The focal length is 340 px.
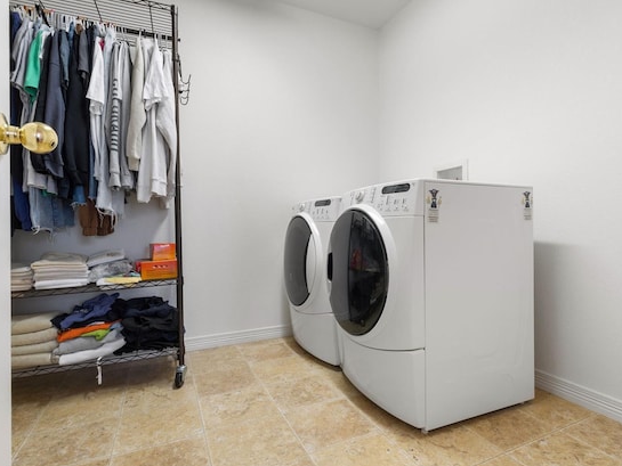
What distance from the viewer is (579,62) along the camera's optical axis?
1.45 m

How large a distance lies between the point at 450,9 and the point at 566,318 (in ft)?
6.45

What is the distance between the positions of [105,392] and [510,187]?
7.04ft

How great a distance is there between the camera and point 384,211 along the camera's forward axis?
1.36m

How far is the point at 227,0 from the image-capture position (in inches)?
94.6

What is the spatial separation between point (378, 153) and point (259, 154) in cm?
104

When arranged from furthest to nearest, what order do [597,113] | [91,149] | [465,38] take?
[465,38] → [91,149] → [597,113]

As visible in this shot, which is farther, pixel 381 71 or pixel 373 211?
pixel 381 71

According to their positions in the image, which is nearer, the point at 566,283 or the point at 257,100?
the point at 566,283

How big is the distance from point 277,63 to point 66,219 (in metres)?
1.72

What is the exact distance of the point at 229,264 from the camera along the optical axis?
7.94 feet

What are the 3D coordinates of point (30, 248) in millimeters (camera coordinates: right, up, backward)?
(-1517, -87, -1963)

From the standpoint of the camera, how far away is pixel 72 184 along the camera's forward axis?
1.72m

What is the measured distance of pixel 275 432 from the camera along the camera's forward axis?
1358 millimetres

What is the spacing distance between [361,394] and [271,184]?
5.07 ft

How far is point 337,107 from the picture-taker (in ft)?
9.03

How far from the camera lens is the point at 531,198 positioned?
146cm

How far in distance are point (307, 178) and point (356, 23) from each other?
1376 mm

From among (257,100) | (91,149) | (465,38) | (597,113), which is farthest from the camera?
(257,100)

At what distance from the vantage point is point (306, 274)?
6.76 ft

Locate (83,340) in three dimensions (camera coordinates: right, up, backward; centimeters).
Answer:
(-108, -51, -171)

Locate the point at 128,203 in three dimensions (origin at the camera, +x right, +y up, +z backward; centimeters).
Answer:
(-110, 18, -216)

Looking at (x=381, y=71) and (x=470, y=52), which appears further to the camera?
(x=381, y=71)
